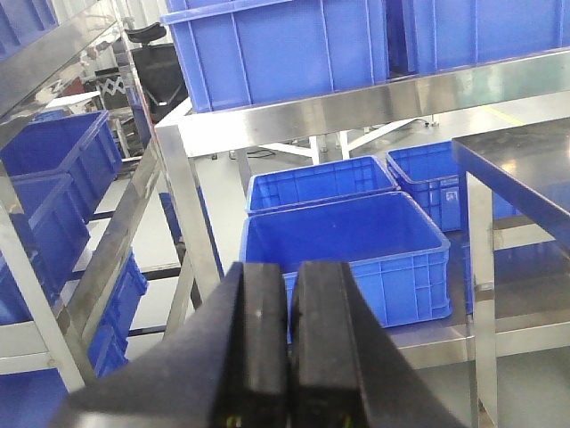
Q: What depth does the camera see the surface at (435,199) at? I need it in cm.
A: 117.1 centimetres.
Q: Give me the direct distance from the surface at (264,410) to the surface at (435,199). I need it in cm.
A: 117.6 centimetres.
Q: Find the real distance, not the image one, between the surface at (284,132) and the surface at (457,151). I need it in cm.
A: 26.5 centimetres.
Q: From this vantage point, how far off is the surface at (264,410)? I need it in cm.
A: 7.4 centimetres.
Q: How far does the camera sit from the surface at (284,132)? I need it in cm.
A: 67.8 centimetres.
Q: Camera distance of the surface at (354,308)? I need it in cm.
A: 8.9 centimetres.
